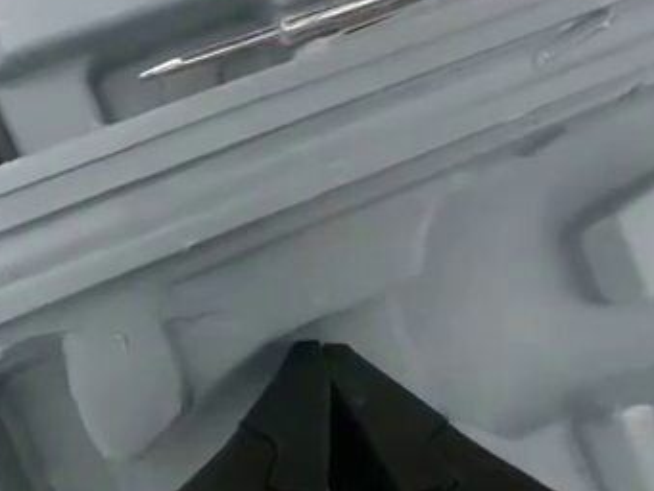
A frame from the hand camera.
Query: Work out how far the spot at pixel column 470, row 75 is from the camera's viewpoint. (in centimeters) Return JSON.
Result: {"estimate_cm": 10.8}
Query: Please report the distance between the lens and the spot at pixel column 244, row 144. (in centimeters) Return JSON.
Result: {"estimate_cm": 9.8}
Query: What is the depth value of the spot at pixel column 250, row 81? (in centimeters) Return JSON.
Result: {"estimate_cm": 9.8}
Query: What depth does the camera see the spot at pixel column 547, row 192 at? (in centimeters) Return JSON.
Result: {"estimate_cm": 12.6}
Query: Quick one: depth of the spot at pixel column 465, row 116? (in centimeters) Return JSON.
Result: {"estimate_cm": 10.7}
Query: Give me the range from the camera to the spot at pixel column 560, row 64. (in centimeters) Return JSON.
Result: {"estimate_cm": 11.2}
